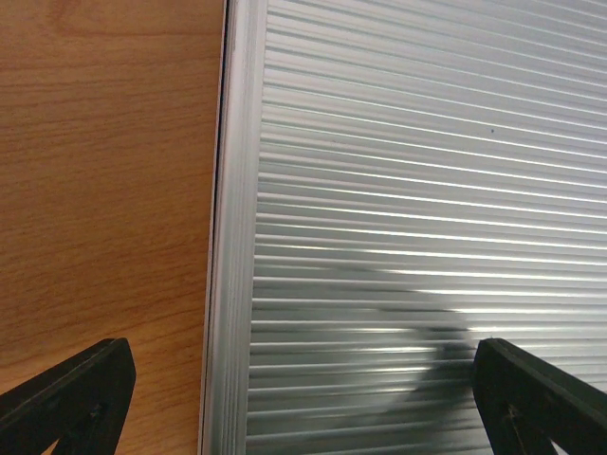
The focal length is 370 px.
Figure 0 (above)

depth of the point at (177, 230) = 14 cm
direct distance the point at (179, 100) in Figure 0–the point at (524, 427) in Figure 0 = 15 cm
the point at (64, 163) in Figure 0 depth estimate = 13 cm
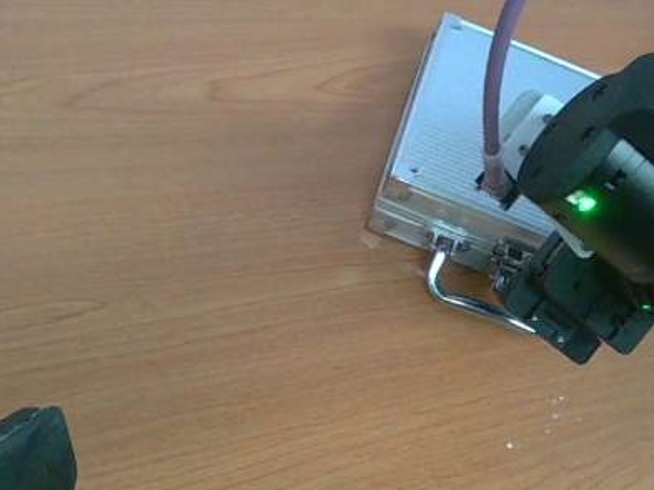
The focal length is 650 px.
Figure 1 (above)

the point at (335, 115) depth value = 53 cm
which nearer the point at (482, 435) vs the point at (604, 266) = The point at (604, 266)
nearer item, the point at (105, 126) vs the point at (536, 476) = The point at (536, 476)
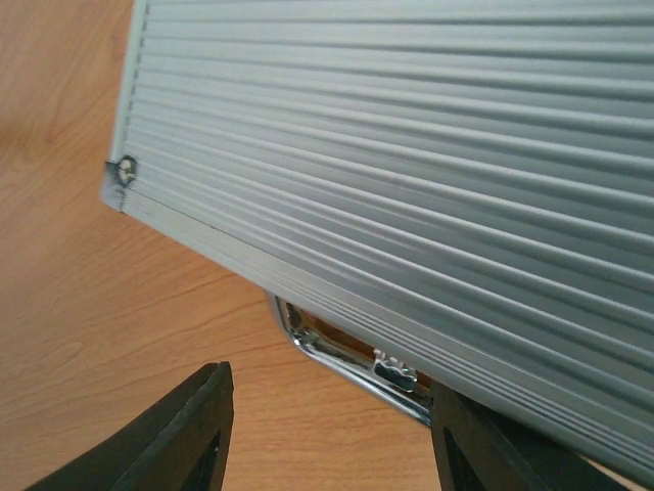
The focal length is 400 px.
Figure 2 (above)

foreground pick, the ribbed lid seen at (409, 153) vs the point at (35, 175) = The ribbed lid seen at (409, 153)
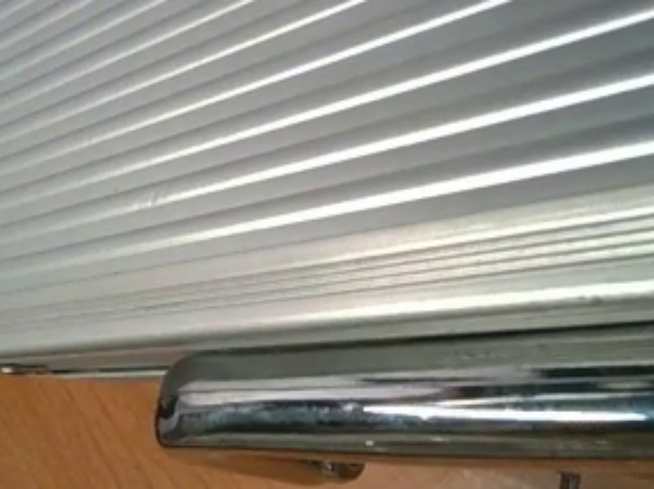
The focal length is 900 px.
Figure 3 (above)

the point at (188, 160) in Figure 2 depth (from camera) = 11 cm
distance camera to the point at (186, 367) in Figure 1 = 39 cm
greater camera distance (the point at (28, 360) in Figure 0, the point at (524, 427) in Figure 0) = The point at (28, 360) in Figure 0
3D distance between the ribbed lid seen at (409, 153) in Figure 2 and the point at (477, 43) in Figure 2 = 2 cm
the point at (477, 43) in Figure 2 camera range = 7 cm
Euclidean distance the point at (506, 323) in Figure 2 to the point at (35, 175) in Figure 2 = 39 cm
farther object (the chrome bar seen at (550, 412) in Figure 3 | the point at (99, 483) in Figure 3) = The point at (99, 483) in Figure 3
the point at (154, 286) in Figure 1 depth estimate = 41 cm
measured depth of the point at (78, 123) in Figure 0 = 14 cm
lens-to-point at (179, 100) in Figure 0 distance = 15 cm
